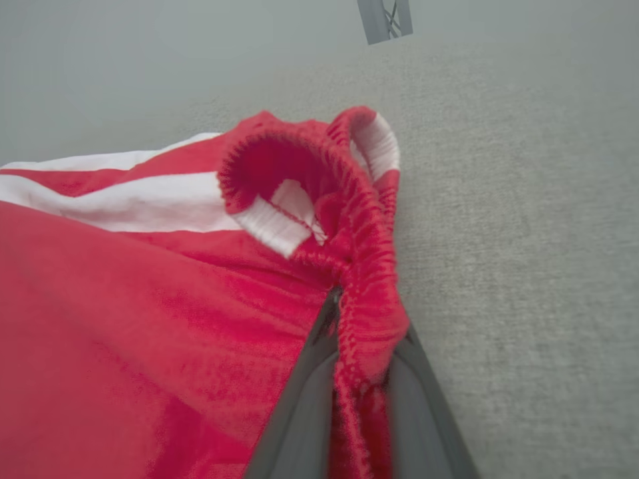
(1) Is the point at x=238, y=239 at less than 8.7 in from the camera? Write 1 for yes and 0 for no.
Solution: 1
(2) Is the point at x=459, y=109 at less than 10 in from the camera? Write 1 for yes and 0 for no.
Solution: 1
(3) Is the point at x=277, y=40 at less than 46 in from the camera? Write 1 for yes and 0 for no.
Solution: 1
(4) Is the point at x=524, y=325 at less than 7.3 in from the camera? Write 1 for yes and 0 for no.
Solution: 1
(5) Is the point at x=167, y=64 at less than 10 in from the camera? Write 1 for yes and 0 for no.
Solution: 0
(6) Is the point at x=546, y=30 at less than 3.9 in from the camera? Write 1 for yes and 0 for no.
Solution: 0
